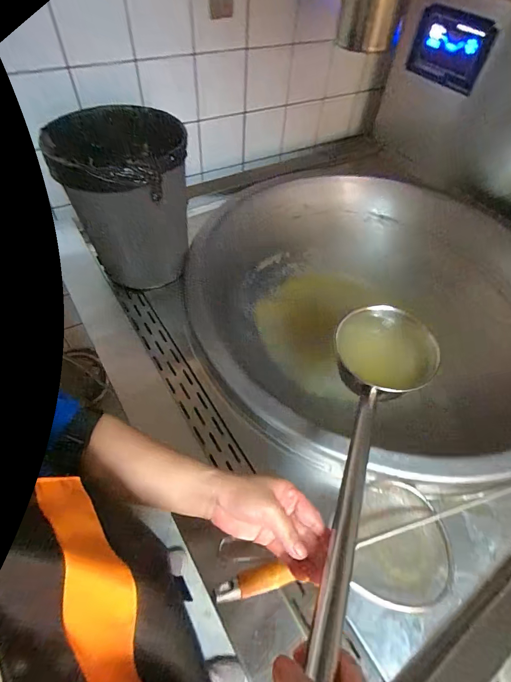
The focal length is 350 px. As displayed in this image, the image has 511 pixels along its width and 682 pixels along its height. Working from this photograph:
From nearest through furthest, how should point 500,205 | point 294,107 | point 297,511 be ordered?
point 297,511 < point 500,205 < point 294,107

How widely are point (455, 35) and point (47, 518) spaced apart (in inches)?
50.38

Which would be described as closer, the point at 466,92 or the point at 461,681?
the point at 461,681

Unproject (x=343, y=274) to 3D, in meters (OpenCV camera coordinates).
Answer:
(0.270, -0.205, 1.063)

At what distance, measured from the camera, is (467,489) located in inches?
22.06

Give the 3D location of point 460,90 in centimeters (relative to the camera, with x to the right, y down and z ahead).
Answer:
(61.7, -75.5, 104.2)

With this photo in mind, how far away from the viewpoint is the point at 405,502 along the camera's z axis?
1.745 ft

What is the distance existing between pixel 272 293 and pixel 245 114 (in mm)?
504

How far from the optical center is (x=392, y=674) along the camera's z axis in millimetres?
420

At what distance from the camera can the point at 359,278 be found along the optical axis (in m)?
1.064

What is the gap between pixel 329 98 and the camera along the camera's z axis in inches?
42.31

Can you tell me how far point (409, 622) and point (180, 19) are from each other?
44.17 inches

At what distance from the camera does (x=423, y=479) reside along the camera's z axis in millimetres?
514

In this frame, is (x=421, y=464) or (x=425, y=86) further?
(x=425, y=86)

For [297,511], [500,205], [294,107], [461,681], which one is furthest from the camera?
[294,107]

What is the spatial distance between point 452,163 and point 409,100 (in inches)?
13.33

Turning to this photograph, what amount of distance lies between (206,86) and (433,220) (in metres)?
0.711

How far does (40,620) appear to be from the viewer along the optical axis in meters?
0.184

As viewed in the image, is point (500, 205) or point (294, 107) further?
point (294, 107)

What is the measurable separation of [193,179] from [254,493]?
0.938 metres

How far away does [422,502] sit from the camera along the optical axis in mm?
526

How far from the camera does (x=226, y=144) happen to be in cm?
107.9

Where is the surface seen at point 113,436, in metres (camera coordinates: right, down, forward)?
(-0.145, 0.097, 0.352)
